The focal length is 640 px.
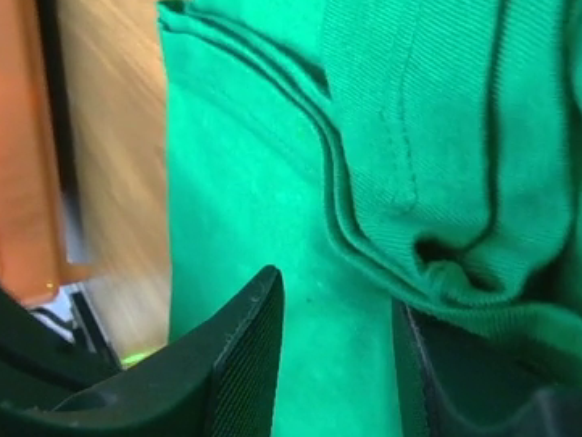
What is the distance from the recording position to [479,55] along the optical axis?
10.2 cm

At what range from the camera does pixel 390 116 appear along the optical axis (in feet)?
0.400

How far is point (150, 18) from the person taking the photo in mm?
268

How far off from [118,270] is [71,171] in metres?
0.107

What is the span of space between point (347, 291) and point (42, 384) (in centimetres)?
13.0

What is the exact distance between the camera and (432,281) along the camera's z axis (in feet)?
0.397

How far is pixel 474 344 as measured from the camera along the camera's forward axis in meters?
0.095

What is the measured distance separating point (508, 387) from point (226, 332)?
0.151 feet

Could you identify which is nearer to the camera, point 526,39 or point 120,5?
point 526,39

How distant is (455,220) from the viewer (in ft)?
0.379

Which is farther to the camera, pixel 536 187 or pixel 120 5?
pixel 120 5

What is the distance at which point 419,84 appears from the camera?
114 mm

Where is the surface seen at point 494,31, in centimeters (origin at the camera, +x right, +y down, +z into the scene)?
(3.3, -3.1, 9.9)

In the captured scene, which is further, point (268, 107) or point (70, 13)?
point (70, 13)

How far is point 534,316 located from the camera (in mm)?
105

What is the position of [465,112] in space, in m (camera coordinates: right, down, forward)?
(0.030, -0.018, 0.107)

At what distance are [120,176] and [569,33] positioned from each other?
0.315m

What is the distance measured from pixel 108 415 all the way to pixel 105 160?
1.131ft

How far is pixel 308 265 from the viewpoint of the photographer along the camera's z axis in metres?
0.166

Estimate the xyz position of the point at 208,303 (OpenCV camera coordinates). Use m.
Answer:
(-0.030, 0.031, 0.240)

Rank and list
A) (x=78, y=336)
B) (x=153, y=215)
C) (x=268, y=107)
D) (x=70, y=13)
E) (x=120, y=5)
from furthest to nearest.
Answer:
1. (x=78, y=336)
2. (x=70, y=13)
3. (x=153, y=215)
4. (x=120, y=5)
5. (x=268, y=107)

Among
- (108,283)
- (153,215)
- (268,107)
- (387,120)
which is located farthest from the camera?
(108,283)

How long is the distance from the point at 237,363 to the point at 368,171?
0.053 meters
